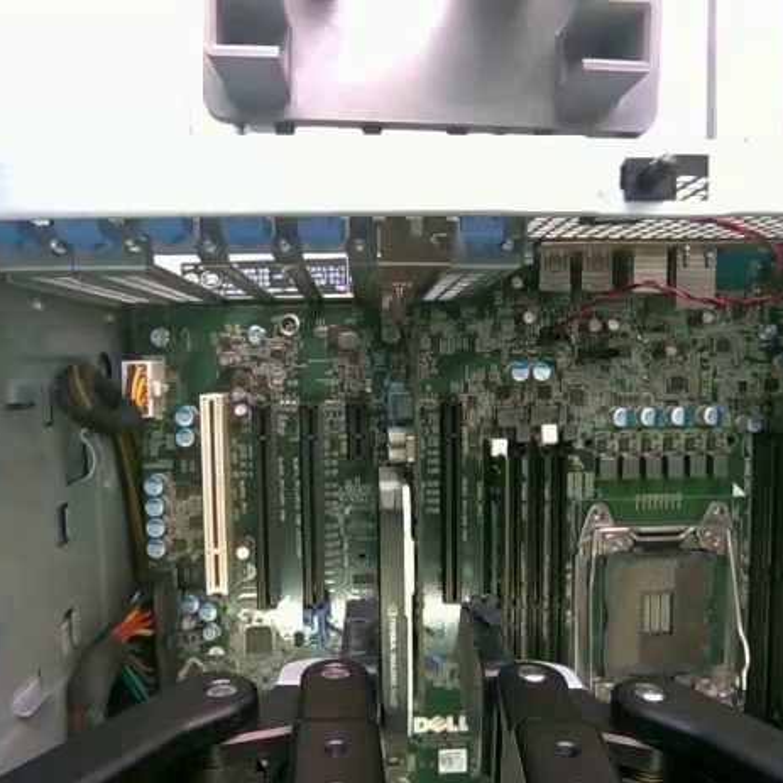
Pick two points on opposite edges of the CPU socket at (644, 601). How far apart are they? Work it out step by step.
Actual size: about 7.5 cm
Endpoints: (577, 601), (736, 601)
Size in pixels = 736 - 577 = 159 px
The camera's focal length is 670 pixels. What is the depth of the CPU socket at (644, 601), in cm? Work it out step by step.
Depth = focal length * actual size / size in pixels = 670 * 7.5 / 159 = 31.6 cm
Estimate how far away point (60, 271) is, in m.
0.18
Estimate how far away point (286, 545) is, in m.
0.29
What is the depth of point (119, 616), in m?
0.26
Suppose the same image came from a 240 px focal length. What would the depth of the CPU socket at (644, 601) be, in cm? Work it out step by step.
Depth = focal length * actual size / size in pixels = 240 * 7.5 / 159 = 11.3 cm
